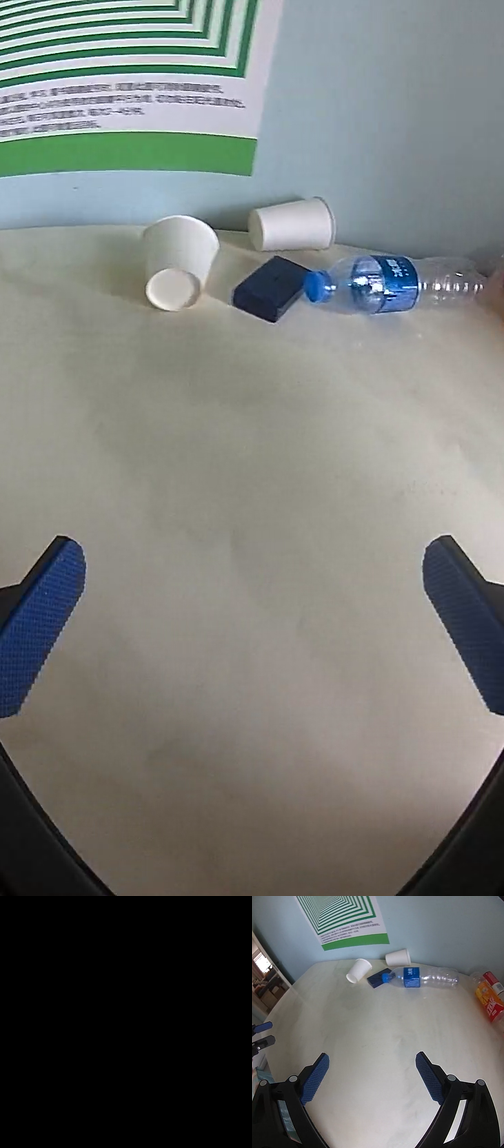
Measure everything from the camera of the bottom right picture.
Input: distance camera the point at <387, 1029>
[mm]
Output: 283 millimetres.
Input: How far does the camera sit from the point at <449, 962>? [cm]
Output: 33.7 centimetres.
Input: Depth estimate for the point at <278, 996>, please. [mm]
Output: 2755 millimetres.
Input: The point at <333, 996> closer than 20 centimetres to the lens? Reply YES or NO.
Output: NO.
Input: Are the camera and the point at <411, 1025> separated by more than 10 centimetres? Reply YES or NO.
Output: YES.
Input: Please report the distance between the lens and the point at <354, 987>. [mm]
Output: 414 millimetres.
